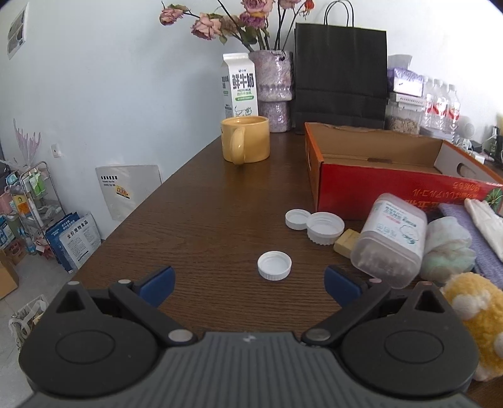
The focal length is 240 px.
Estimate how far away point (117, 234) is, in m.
0.27
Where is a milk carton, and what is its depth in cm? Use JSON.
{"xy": [238, 68], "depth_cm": 50.7}
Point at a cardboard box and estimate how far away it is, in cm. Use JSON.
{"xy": [428, 164], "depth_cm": 40.4}
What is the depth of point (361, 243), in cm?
17.5
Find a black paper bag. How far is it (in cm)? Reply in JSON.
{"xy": [341, 85], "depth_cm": 52.4}
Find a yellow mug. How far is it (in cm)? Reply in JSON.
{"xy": [245, 135], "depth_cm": 40.3}
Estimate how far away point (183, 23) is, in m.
0.59
